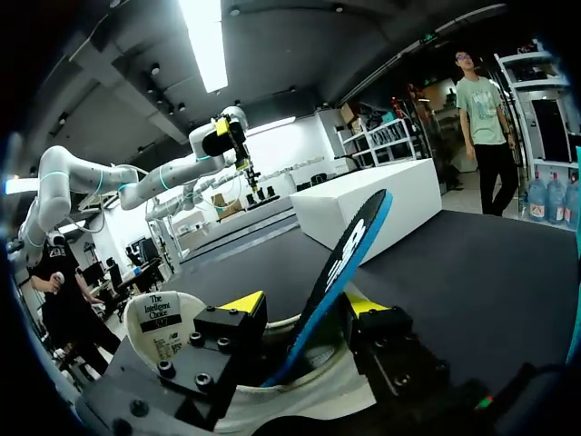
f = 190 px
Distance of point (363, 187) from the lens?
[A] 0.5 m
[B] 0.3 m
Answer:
B
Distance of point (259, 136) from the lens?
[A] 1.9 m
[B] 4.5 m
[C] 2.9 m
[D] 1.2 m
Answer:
B
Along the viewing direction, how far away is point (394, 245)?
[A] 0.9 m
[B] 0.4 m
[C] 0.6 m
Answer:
B
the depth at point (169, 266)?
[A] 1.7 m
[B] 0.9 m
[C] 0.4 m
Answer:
A
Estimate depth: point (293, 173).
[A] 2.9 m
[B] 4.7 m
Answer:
B
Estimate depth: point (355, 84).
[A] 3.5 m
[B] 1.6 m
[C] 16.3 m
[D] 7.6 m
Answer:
A
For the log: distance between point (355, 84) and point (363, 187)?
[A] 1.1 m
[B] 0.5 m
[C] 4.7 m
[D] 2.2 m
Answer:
C
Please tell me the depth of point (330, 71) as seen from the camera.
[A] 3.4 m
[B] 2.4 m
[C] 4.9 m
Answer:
A
